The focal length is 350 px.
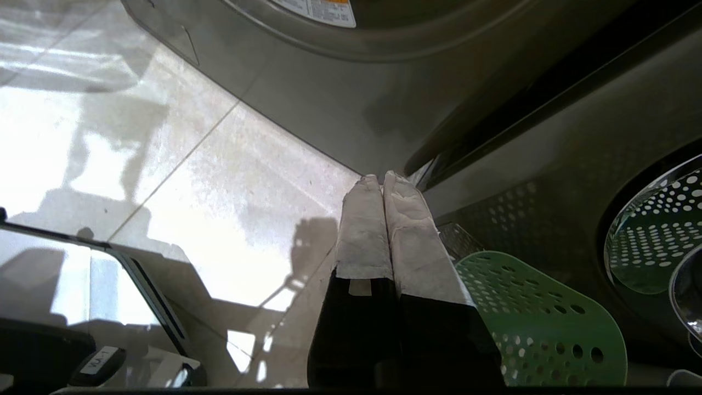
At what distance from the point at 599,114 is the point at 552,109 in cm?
5.3

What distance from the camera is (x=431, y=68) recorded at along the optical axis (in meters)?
0.39

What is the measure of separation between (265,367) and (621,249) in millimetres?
581

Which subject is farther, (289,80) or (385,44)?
(289,80)

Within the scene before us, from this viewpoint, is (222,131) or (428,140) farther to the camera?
(222,131)

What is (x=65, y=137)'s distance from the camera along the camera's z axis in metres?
0.66

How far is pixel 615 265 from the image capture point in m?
0.43

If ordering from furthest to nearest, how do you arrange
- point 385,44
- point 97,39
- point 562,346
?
point 97,39, point 562,346, point 385,44

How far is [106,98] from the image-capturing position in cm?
69.3

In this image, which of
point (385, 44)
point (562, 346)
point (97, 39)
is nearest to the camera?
point (385, 44)

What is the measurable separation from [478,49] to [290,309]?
0.54 m

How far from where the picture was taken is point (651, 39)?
26.9 centimetres

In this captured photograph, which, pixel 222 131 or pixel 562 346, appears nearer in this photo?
pixel 562 346

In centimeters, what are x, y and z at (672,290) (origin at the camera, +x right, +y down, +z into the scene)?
(36.9, 10.6, 40.5)

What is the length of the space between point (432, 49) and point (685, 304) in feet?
1.36

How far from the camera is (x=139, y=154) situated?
0.68 metres

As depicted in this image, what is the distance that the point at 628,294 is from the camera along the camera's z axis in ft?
1.51

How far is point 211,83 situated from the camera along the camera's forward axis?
744 millimetres

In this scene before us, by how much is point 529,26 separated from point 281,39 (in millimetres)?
313

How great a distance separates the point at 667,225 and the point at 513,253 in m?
0.26

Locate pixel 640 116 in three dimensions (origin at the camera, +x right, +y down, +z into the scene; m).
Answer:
(0.239, -0.068, 0.291)

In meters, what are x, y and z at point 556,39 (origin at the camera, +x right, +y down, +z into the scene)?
(0.180, -0.140, 0.310)

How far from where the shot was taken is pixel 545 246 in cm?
51.2
